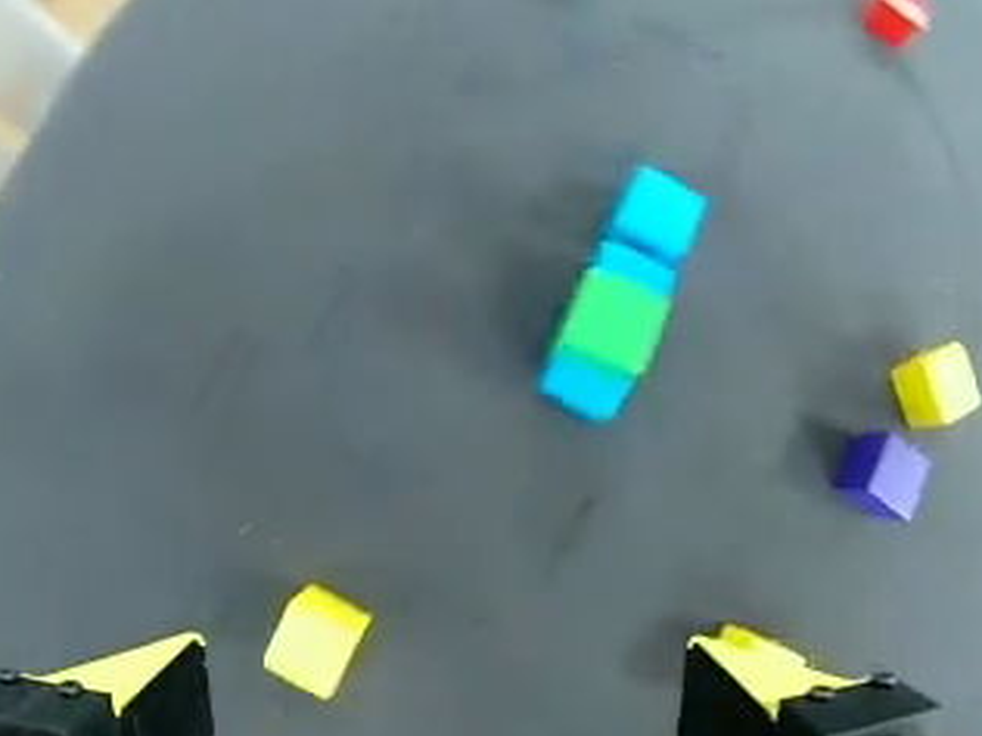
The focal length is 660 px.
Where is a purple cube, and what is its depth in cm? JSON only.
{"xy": [887, 470], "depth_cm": 23.7}
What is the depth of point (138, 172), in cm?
28.7
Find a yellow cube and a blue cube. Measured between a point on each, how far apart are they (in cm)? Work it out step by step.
Yellow cube: pixel (321, 628), depth ≈ 23.9 cm
Blue cube: pixel (657, 215), depth ≈ 25.0 cm
Difference in the image plane ≈ 21.2 cm
Depth difference = 25.0 - 23.9 = 1.1 cm
Distance = √(difference in the image plane² + depth difference²) = √(21.2² + 1.1²) = 21.2 cm
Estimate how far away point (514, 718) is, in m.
0.259
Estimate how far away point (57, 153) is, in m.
0.289
